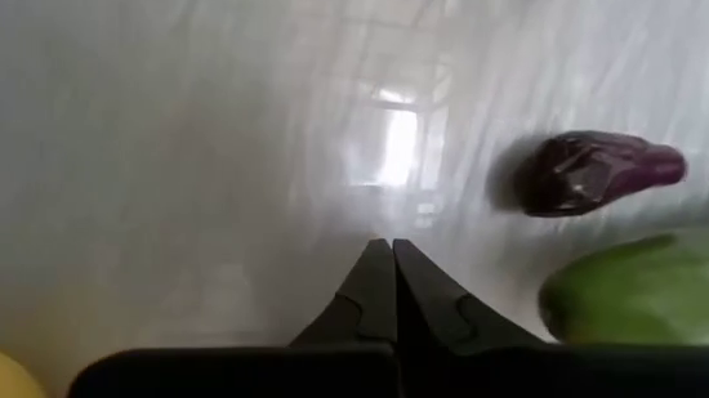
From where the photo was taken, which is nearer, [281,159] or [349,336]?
[349,336]

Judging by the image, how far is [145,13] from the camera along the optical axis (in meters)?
0.11

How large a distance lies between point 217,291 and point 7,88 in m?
0.08

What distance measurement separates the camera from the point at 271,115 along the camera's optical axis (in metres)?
0.12

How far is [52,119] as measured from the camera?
0.11m

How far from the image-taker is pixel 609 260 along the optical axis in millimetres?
112

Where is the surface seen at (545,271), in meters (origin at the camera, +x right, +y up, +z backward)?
(0.063, -0.024, -0.139)

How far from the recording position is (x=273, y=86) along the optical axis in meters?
0.12

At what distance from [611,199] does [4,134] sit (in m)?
0.17

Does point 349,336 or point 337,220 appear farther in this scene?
point 337,220

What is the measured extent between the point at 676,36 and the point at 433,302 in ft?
0.45

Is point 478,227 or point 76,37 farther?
point 478,227

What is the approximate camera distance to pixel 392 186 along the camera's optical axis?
128 mm

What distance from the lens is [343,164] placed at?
4.90 inches

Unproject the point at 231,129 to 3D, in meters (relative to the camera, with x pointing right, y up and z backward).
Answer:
(-0.035, 0.020, -0.118)

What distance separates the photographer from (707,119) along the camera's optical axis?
0.471ft

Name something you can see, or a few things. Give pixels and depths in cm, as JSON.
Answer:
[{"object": "green cucumber", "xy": [655, 296], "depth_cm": 10.8}]

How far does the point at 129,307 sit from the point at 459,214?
0.337ft
